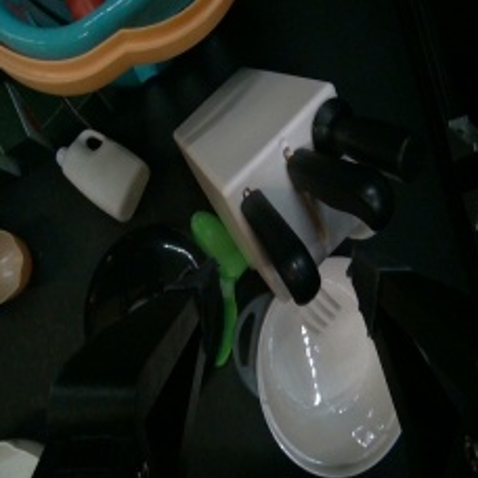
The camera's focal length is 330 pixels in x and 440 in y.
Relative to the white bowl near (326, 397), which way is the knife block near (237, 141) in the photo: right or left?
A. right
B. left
B
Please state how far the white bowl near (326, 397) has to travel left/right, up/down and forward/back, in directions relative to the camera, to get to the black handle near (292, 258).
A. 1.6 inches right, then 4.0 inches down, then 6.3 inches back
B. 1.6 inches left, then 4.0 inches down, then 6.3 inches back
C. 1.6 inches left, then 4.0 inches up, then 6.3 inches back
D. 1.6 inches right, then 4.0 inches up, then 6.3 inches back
C
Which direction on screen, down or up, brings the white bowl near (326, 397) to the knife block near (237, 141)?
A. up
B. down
A
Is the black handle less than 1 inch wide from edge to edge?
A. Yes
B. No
A
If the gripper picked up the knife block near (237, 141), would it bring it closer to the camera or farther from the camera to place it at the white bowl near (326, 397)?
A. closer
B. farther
B
